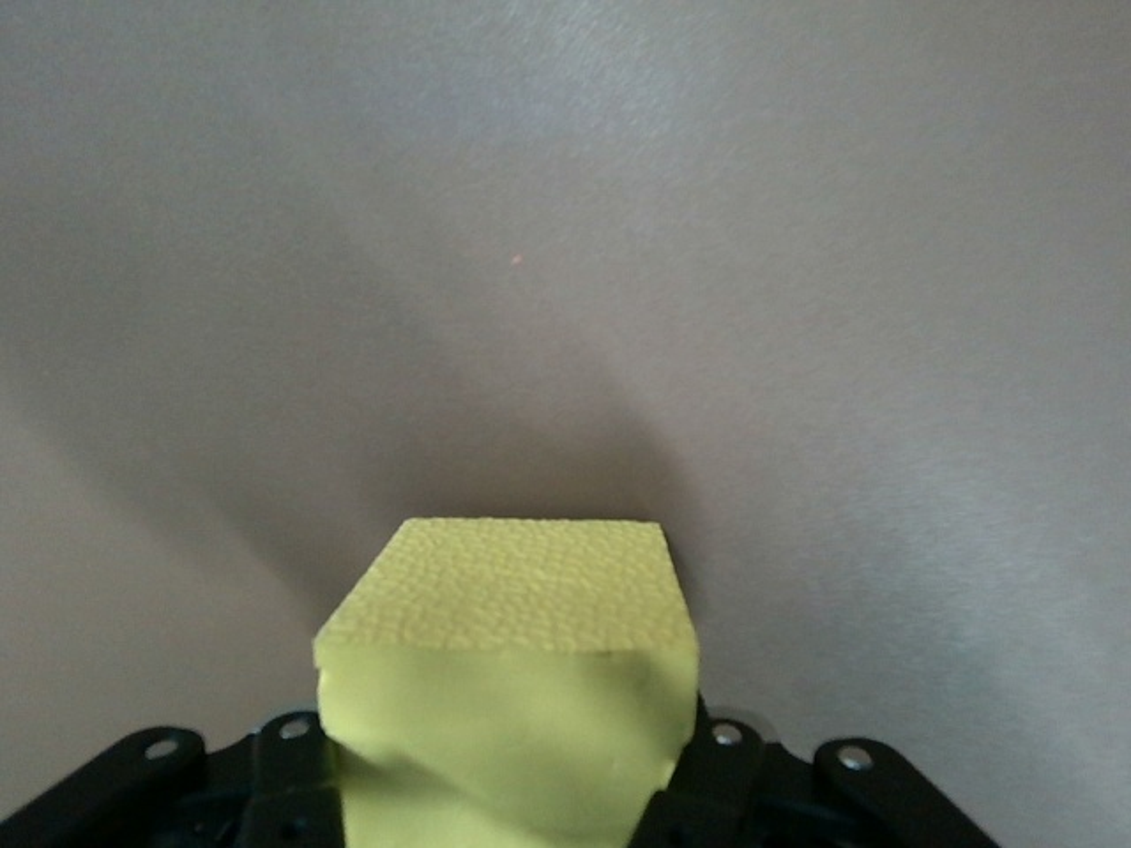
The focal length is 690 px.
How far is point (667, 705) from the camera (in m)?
0.105
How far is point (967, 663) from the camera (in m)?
0.163
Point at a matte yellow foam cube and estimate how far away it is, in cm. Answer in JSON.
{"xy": [508, 663], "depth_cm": 10.2}
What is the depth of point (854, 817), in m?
0.097
